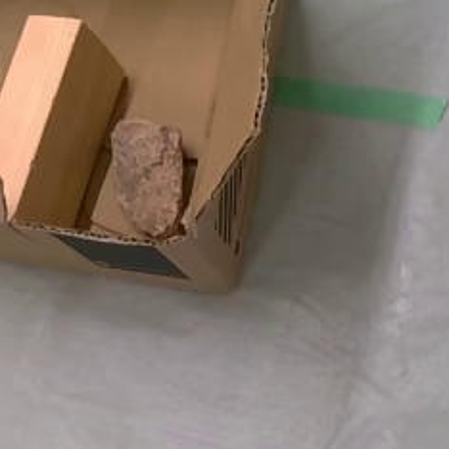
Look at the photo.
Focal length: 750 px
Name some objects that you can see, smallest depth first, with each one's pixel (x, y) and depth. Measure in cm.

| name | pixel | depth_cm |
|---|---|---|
| reddish brown rock | [146, 156] | 40.4 |
| green tape strip | [321, 96] | 42.0 |

